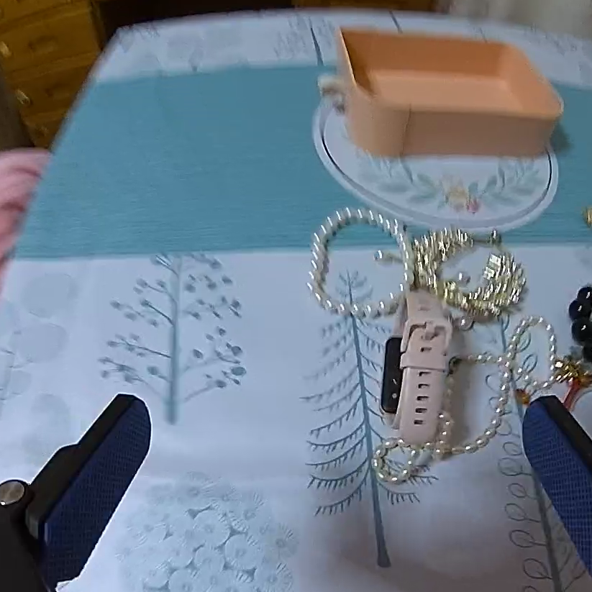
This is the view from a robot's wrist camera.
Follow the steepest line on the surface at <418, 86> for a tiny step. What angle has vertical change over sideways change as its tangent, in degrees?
3
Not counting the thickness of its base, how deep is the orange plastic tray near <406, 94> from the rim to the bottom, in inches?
2
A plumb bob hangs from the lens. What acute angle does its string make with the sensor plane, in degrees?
59
